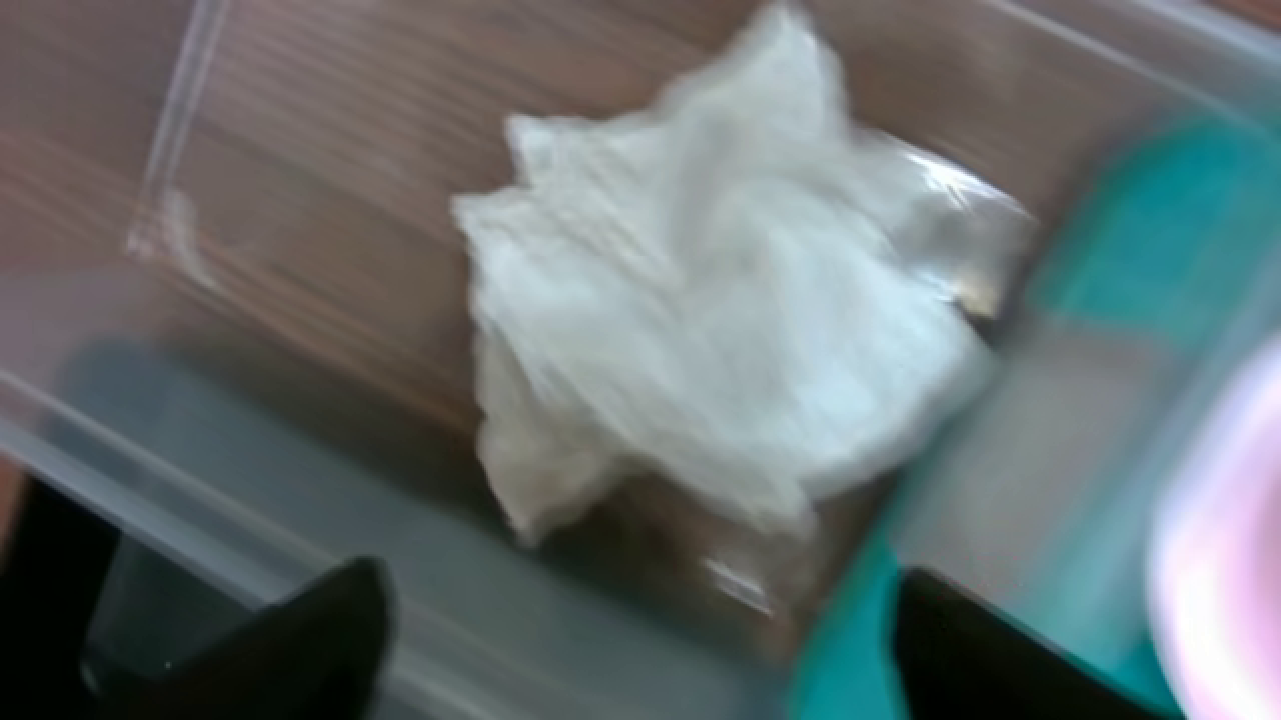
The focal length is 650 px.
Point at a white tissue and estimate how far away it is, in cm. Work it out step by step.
Pixel: (717, 349)
Opposite edges: (482, 401), (911, 214)
Apparent size = √((911 - 482)² + (401 - 214)²) = 468 px
Real size ≈ 14.3 cm
Depth = focal length · real size / apparent size = 650 · 14.3 / 468 = 19.9 cm
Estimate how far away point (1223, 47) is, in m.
0.184
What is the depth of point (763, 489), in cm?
20.0
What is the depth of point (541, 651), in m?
0.184
